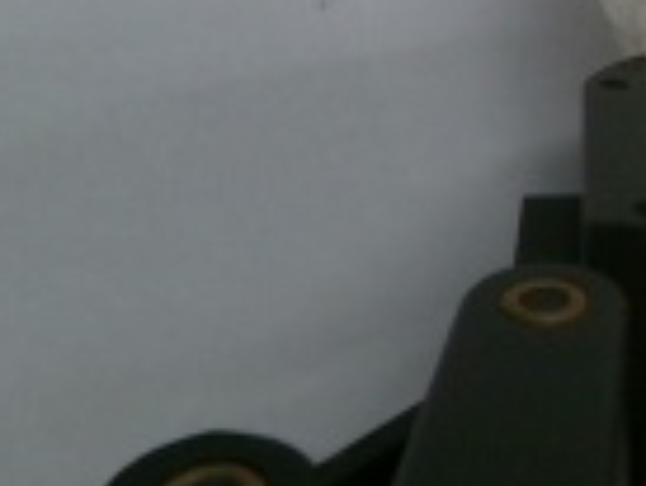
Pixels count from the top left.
camera depth of pixel (440,299)	11.3 centimeters
line length pixel (530,327) to pixel (440,299)	4.6 centimeters
pixel (233,214) distance from lens	11.2 centimeters
depth to pixel (82,35)	11.4 centimeters
dist pixel (167,30) to pixel (389,162)	2.7 centimeters
measured depth of pixel (167,30)	11.4 centimeters
